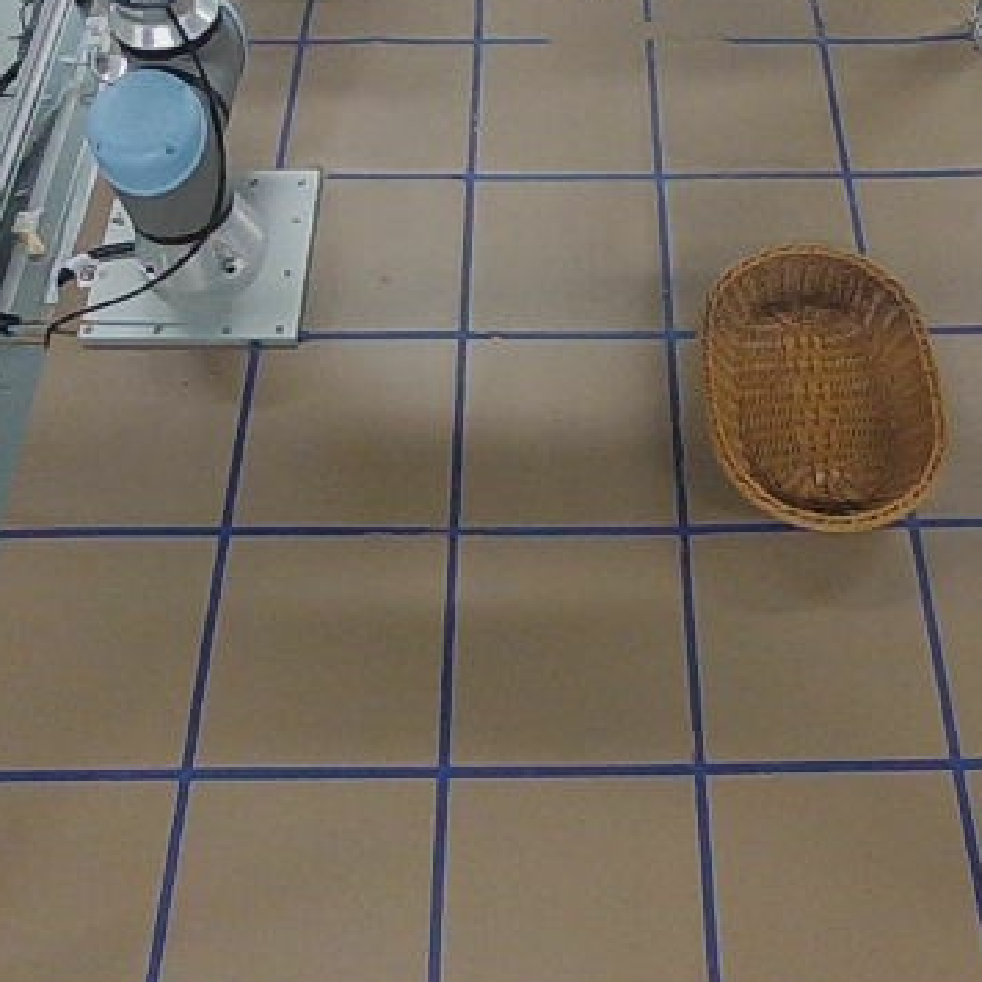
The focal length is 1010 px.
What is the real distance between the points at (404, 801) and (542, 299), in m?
0.570
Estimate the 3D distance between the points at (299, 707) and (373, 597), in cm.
12.5
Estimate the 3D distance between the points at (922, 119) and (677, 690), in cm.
82.8
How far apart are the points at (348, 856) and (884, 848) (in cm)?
48.2
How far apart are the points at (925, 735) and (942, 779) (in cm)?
4.0
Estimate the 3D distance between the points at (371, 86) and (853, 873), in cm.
109.6
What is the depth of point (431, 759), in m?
0.953
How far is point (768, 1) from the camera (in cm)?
145.1
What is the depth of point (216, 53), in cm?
110.2
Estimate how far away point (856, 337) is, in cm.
115.3
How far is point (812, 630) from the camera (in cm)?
100.7
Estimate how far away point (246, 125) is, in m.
1.345
